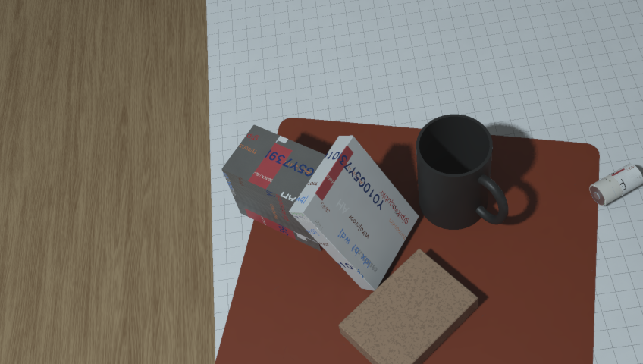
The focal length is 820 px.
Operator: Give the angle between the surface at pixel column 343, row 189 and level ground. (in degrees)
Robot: 57 deg
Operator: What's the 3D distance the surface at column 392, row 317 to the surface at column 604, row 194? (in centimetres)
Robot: 26 centimetres
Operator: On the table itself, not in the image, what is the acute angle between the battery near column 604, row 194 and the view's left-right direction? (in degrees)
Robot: 28 deg
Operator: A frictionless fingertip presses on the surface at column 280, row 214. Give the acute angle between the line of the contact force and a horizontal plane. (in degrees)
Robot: 0 deg
